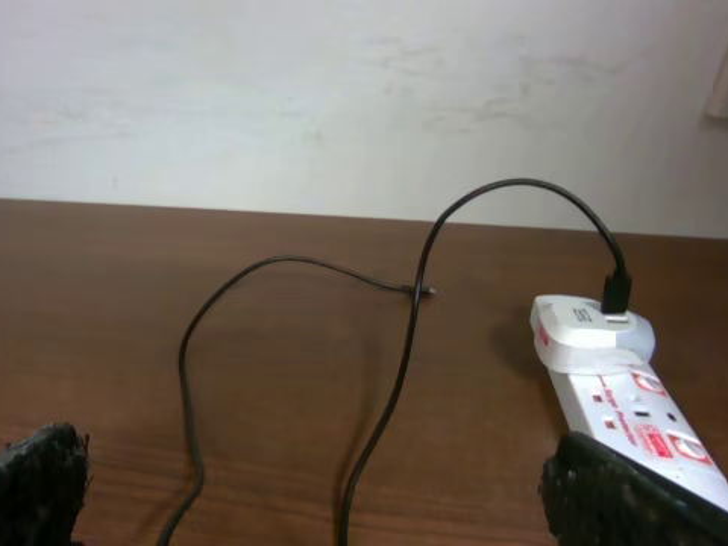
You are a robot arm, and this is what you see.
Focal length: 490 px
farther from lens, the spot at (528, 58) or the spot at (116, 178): spot at (116, 178)
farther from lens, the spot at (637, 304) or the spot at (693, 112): spot at (693, 112)
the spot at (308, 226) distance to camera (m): 0.60
